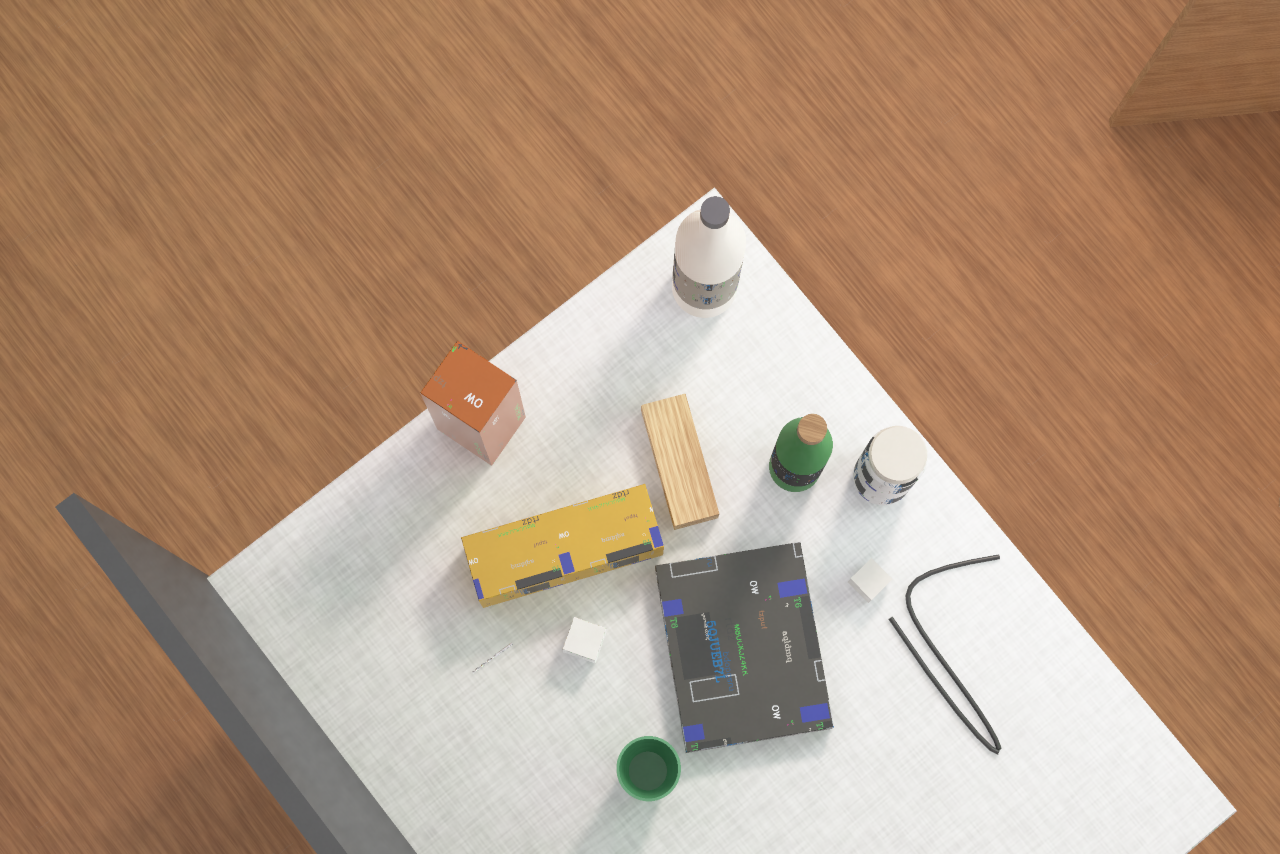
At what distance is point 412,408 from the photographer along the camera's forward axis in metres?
3.346

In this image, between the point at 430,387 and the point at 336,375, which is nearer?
the point at 430,387

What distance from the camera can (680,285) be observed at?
7.656ft

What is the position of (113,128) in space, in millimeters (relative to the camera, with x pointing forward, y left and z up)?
(3432, 863, 489)

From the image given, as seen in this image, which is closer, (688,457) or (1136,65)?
(688,457)

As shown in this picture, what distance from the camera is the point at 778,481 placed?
2.359 metres

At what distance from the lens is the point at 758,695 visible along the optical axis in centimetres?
230.7

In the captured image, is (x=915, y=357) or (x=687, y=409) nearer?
(x=687, y=409)

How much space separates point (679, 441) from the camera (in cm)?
235.6

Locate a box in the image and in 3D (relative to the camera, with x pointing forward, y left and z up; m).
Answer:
(563, 546), at (2.294, 0.084, -0.131)

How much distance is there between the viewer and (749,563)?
2.335 meters

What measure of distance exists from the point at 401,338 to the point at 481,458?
1.024 meters

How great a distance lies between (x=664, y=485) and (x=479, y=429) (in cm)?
26.0

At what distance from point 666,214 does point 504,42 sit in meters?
0.398

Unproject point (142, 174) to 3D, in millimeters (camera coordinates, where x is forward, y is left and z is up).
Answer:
(3418, 812, 412)

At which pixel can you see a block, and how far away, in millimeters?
(680, 461), 2352 millimeters

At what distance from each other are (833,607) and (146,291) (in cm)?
150.2

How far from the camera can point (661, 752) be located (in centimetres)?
229.3

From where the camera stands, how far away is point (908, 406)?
3.352 metres
